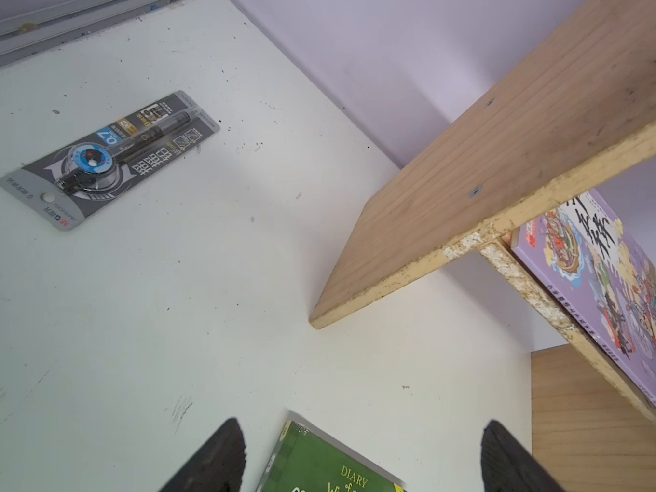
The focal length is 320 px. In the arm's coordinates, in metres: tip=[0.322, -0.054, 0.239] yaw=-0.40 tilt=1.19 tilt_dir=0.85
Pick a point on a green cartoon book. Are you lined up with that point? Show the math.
Green cartoon book: pixel (323, 489)
Where the gripper would land if it went straight down: (177, 467)
Offset right in the picture ≈ 0.119 m
Offset up in the picture ≈ -0.013 m
Picture right, in the arm's axes = (cos(yaw), sin(yaw)) = (cos(-0.40), sin(-0.40)) = (0.921, -0.389)
Picture up, in the arm's axes = (-sin(yaw), cos(yaw)) = (0.389, 0.921)
Move = offset right * picture right + offset up * picture up = 0.119 * (0.921, -0.389) + (-0.013) * (0.389, 0.921) = (0.105, -0.058) m
Target = tip + move = (0.322, -0.054) + (0.105, -0.058) = (0.427, -0.112) m
Length of the move = sqrt(0.105^2 + (-0.058)^2) = 0.120 m
Lined up (within 0.02 m)? 0.120 >= 0.02, so no
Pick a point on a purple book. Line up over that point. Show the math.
Purple book: pixel (574, 246)
Where the gripper would land if it went straight down: (177, 467)
Offset right in the picture ≈ 0.188 m
Offset up in the picture ≈ 0.131 m
Picture right, in the arm's axes = (cos(yaw), sin(yaw)) = (cos(-0.40), sin(-0.40)) = (0.921, -0.389)
Picture up, in the arm's axes = (-sin(yaw), cos(yaw)) = (0.389, 0.921)
Move = offset right * picture right + offset up * picture up = 0.188 * (0.921, -0.389) + 0.131 * (0.389, 0.921) = (0.224, 0.048) m
Target = tip + move = (0.322, -0.054) + (0.224, 0.048) = (0.546, -0.006) m
Length of the move = sqrt(0.224^2 + 0.048^2) = 0.229 m
Lined up already (within 0.02 m)? 0.229 >= 0.02, so no
